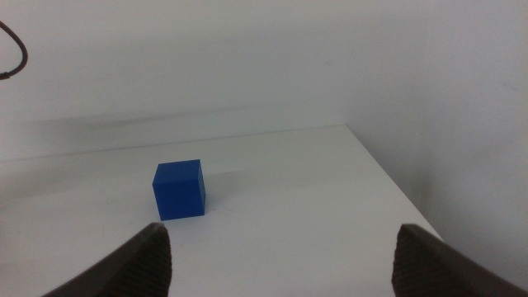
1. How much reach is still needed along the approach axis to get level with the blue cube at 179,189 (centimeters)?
28.8
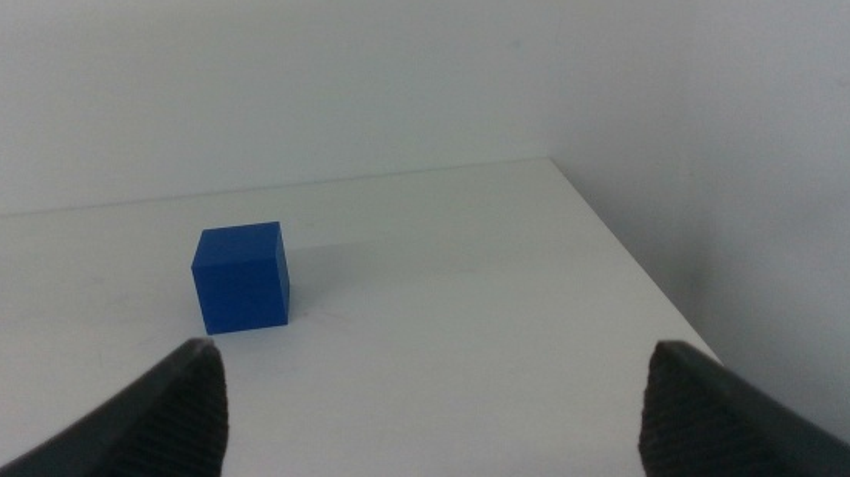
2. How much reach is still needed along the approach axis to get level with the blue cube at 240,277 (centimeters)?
28.8
